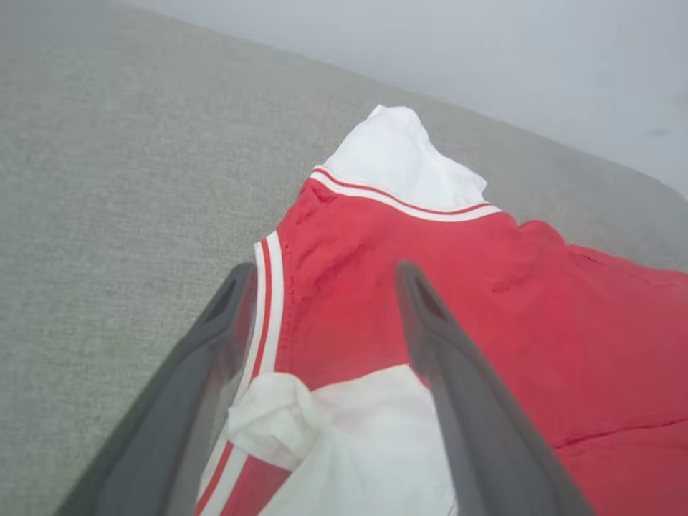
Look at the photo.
- the spot at <660, 35> distance from lens: 54.4 cm
- garment (x, y): <526, 322>
